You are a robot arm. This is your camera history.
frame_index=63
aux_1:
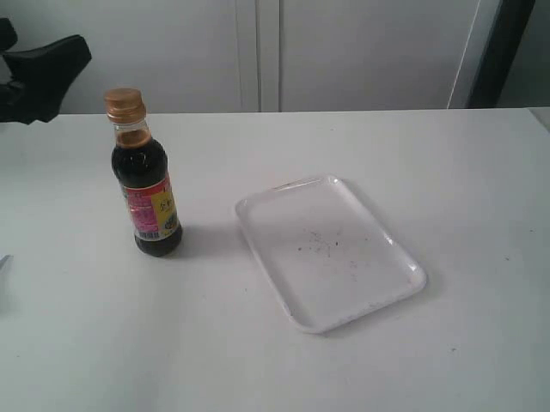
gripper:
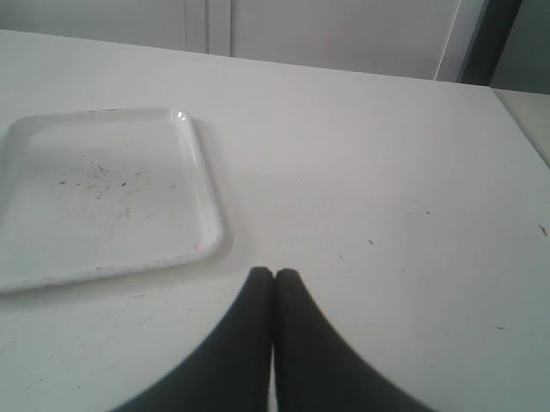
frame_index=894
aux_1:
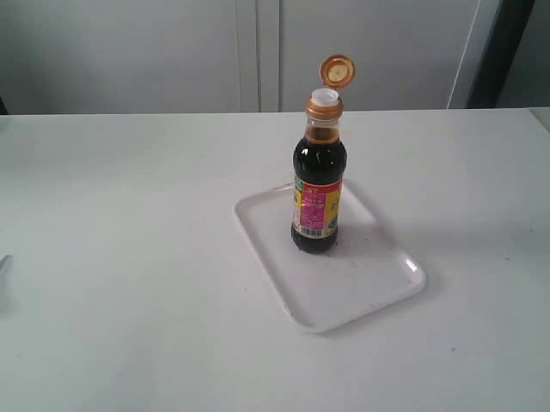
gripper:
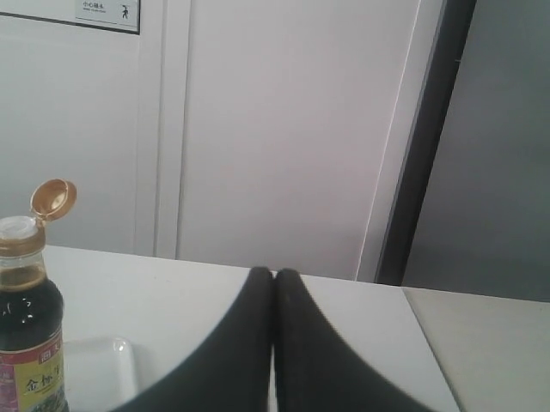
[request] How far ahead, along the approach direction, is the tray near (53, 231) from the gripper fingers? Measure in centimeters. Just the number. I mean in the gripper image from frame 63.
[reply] 21.5
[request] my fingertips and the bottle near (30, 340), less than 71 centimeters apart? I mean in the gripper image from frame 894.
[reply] Yes
